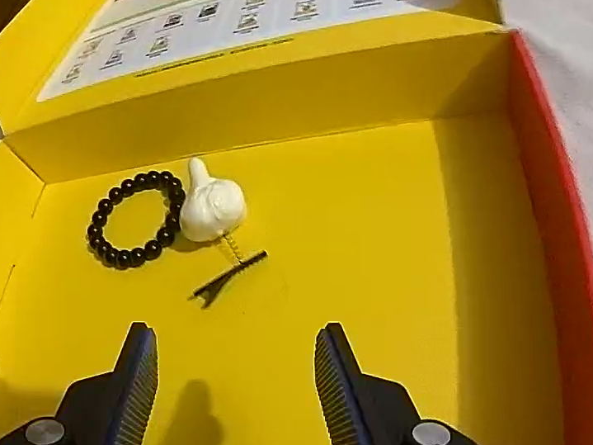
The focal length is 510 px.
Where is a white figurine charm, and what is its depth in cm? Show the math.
Pixel: (209, 201)
Opposite edges: (185, 198), (247, 208)
Size in the image = √((247 - 185)² + (208 - 198)²) = 63 px
Actual size ≈ 3.0 cm
Depth = focal length × actual size / size in the image = 510 × 3.0 / 63 = 24.3 cm
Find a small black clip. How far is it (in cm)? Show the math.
Pixel: (217, 284)
Opposite edges: (200, 299), (267, 254)
Size in the image = √((267 - 200)² + (299 - 254)²) = 81 px
Actual size ≈ 4.0 cm
Depth = focal length × actual size / size in the image = 510 × 4.0 / 81 = 25.2 cm
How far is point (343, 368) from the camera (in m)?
0.098
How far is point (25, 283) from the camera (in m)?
0.317
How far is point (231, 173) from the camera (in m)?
0.296
